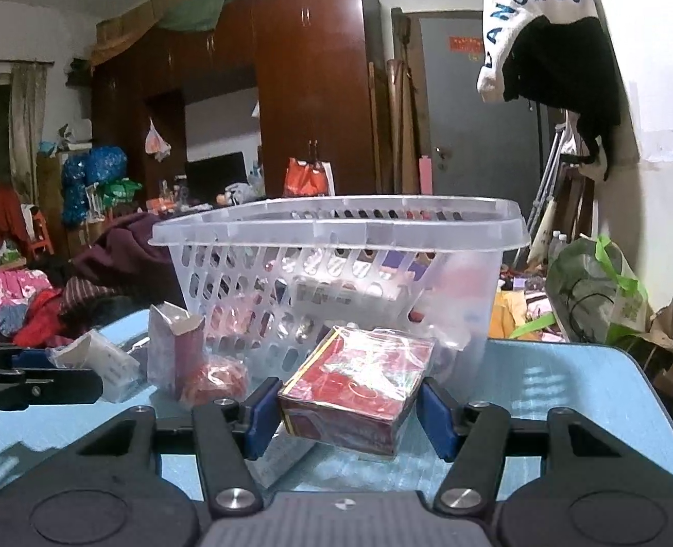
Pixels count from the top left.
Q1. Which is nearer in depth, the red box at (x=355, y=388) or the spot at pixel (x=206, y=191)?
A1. the red box at (x=355, y=388)

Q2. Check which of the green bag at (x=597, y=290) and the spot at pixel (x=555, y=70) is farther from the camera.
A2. the spot at pixel (x=555, y=70)

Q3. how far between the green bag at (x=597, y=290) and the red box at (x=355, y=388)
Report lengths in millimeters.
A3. 903mm

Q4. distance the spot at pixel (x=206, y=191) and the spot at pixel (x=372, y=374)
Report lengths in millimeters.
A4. 3161mm

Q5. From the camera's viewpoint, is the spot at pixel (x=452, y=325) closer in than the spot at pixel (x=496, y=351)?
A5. yes

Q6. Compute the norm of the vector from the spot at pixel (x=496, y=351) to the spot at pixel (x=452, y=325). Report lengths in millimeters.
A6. 120mm

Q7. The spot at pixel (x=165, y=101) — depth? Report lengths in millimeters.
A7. 2884mm

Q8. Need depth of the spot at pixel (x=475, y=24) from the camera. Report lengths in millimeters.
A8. 2121mm

